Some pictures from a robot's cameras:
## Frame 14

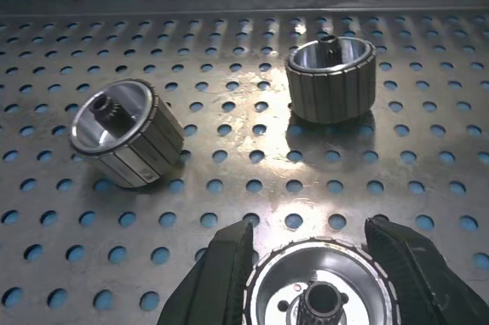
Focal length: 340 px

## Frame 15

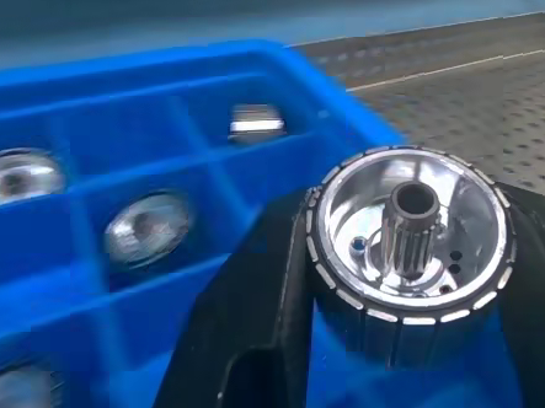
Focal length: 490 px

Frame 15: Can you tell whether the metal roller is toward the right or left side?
right
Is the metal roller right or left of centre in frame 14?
left
